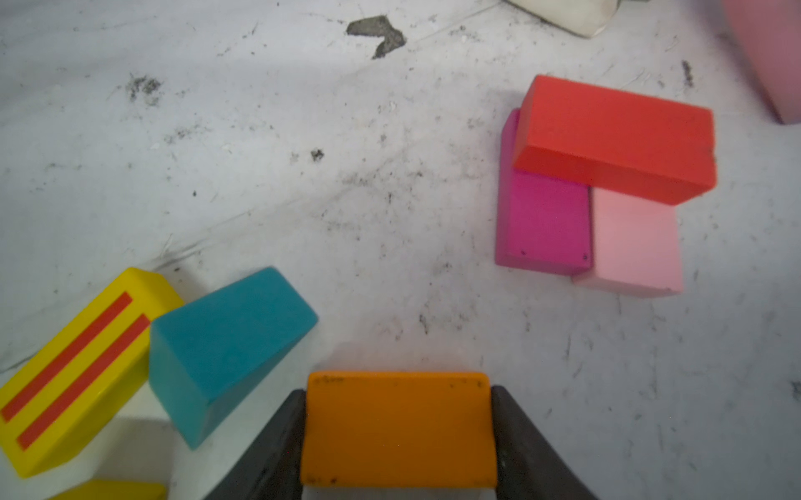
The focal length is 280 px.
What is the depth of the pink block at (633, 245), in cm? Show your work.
Physical size ≈ 3.0 cm
Endpoints: (592, 237), (680, 255)
Size in pixels = √((680 - 592)² + (255 - 237)²) = 90 px
Distance from the camera = focal length · physical size / size in pixels = 280 · 3.0 / 90 = 9.3 cm
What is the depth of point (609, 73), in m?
0.138
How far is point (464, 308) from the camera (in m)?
0.108
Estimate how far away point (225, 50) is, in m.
0.148
